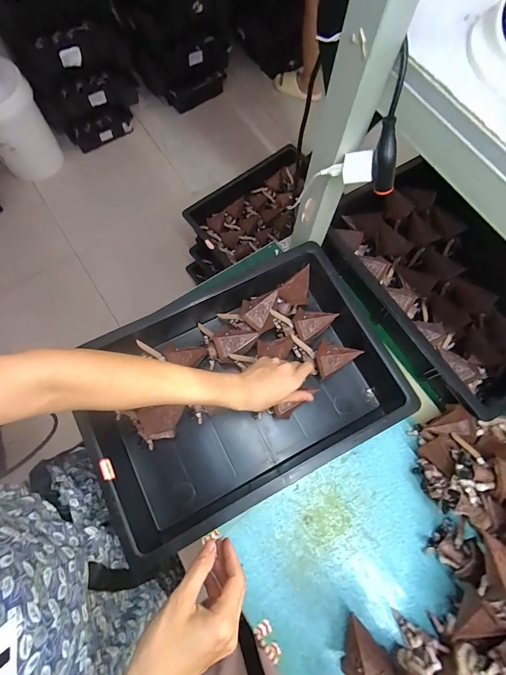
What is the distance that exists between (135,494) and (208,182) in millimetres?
1501

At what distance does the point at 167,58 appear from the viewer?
4.559ft

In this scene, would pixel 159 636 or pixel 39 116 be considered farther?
pixel 39 116

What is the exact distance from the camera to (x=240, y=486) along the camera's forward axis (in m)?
0.520

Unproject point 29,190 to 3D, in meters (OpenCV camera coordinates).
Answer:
(-0.977, -0.645, 1.443)

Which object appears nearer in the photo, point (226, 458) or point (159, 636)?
point (159, 636)

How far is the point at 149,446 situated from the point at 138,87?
160.1 centimetres

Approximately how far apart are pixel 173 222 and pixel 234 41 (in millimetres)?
826

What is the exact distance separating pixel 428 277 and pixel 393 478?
359 millimetres

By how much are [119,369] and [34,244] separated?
4.776ft

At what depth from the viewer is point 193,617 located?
0.934 ft

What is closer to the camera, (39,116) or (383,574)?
(383,574)

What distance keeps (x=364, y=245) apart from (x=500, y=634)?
59.8 centimetres

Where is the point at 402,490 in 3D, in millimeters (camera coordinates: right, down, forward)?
(239, 245, 527)

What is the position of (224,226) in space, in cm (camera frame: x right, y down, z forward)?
(-8.8, -34.5, 102.1)

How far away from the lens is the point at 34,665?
0.213 meters

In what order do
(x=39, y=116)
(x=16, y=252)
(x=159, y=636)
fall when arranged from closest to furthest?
(x=159, y=636), (x=39, y=116), (x=16, y=252)

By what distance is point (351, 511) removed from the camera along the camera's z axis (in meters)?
0.520

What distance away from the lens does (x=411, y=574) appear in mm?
493

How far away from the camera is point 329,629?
1.556ft

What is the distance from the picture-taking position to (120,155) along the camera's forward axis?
60.76 inches

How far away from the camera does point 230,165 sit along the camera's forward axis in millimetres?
1625

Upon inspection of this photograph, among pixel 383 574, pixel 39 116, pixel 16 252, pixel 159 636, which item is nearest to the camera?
pixel 159 636
